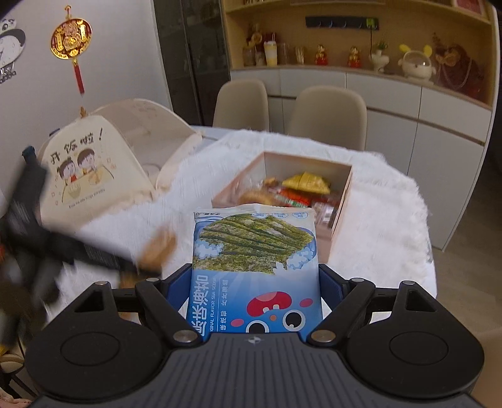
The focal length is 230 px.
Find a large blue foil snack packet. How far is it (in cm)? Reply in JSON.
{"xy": [255, 271], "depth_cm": 12.5}
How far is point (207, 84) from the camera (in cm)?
163.8
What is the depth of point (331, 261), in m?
0.333
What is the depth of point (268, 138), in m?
0.710
